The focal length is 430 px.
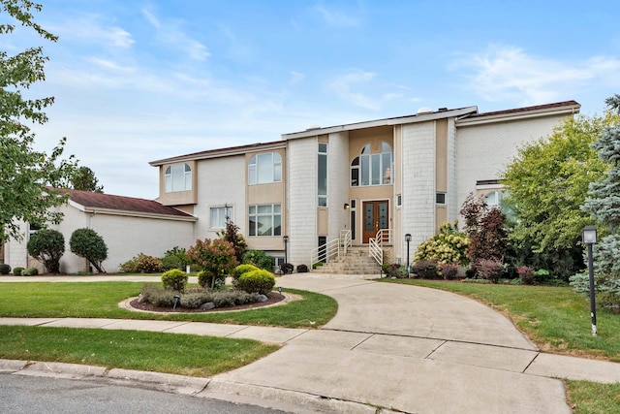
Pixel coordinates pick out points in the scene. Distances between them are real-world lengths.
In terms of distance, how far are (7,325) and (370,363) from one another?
7752 millimetres

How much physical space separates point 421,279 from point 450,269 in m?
1.19

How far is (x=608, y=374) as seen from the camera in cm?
542

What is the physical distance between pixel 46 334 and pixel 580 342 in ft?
30.2

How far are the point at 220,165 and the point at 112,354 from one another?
20.4 meters

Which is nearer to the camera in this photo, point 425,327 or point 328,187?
point 425,327

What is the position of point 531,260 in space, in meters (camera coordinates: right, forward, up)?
(8.18, 16.05, -1.97)

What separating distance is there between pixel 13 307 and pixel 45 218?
329 centimetres

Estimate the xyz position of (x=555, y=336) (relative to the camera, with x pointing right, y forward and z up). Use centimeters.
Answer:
(399, 705, -211)

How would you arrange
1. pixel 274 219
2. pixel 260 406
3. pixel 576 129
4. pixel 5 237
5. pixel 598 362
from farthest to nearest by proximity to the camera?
pixel 274 219, pixel 576 129, pixel 5 237, pixel 598 362, pixel 260 406

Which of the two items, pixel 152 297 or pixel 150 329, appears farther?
pixel 152 297

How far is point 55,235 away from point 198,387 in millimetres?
19204

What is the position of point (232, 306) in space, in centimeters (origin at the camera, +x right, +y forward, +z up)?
(-187, 1055, -242)

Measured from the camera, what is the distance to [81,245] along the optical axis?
20359 millimetres

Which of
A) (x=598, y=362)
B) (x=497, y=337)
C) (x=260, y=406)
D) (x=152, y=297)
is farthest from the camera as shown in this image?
(x=152, y=297)

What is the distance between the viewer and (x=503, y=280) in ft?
51.2

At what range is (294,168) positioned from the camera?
23.1 m

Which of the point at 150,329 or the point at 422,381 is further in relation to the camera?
the point at 150,329

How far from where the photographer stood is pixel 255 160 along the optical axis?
82.3 feet

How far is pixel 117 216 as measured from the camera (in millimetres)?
22891

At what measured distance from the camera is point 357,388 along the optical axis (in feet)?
16.8

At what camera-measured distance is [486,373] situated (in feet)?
18.2

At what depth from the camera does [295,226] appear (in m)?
22.8
